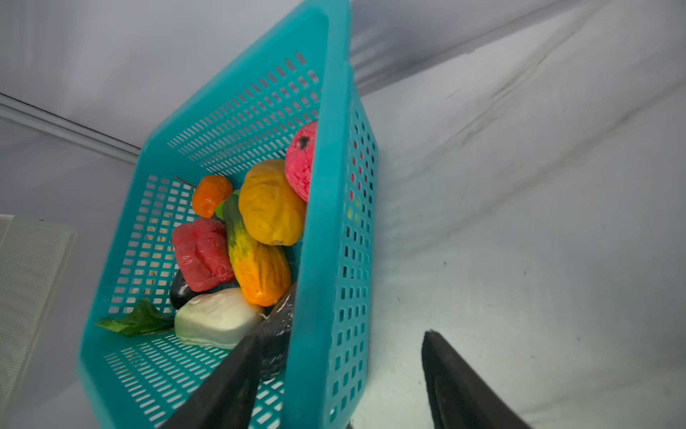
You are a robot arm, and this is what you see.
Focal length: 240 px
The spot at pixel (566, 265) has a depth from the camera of 12.5 centimetres.
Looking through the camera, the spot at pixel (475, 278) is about 14.8 centimetres away.
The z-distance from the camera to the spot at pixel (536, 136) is 14.7 centimetres.
